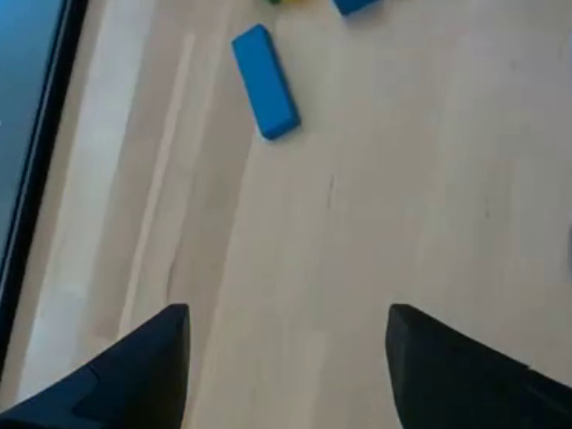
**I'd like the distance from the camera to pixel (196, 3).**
about 45.3 cm

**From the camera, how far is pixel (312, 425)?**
about 33.4 cm

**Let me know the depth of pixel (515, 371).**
about 7.7 cm

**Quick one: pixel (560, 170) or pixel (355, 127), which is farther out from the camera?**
pixel (355, 127)

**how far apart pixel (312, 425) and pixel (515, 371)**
about 28.4 cm

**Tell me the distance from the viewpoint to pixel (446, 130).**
about 33.8 cm

